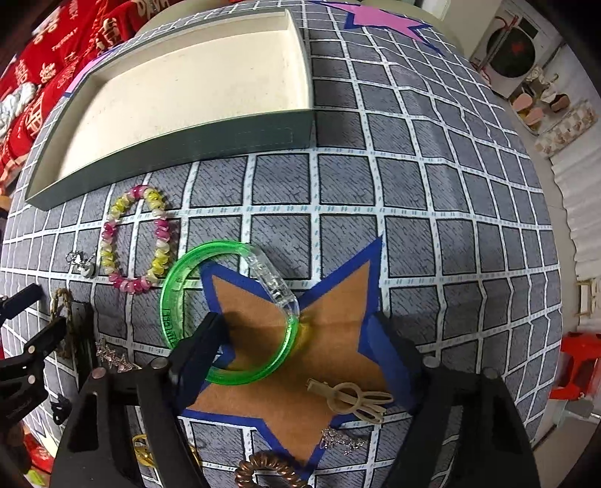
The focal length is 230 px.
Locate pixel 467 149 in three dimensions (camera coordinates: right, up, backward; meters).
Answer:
(0.151, 0.094, -0.144)

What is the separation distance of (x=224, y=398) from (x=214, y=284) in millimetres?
68

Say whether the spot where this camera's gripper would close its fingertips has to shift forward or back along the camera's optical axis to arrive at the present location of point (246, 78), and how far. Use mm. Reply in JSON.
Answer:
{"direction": "forward", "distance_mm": 22}

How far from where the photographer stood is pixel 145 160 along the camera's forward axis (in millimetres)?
123

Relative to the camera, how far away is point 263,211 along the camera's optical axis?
131 millimetres

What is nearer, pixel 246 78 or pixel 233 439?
pixel 233 439

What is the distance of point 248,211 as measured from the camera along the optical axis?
0.13m

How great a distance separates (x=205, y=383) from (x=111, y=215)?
0.13m

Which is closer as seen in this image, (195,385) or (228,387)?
(195,385)

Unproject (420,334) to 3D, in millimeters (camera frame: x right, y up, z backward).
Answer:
(75, -46, -117)

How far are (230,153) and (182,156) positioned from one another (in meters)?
0.03

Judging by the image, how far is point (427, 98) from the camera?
0.501 feet

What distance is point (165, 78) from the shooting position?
0.510ft

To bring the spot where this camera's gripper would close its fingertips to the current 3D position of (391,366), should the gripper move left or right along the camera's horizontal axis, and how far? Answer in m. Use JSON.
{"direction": "right", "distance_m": 0.038}

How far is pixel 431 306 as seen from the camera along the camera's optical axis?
0.393ft

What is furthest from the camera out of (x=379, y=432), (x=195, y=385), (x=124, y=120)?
(x=124, y=120)

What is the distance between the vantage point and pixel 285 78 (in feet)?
0.50

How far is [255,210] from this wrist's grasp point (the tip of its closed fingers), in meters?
0.07

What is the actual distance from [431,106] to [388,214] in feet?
0.44

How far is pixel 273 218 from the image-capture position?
0.13 metres

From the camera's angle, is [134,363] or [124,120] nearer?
[134,363]

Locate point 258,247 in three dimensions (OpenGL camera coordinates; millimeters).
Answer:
(-20, 5, -126)

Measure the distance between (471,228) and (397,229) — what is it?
65 millimetres

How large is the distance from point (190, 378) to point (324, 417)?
82mm

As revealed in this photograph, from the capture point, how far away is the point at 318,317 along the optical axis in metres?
0.12

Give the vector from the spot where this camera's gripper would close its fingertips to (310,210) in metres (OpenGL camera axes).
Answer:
(0.008, 0.063, -0.002)

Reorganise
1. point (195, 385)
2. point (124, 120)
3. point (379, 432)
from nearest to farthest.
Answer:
1. point (195, 385)
2. point (379, 432)
3. point (124, 120)
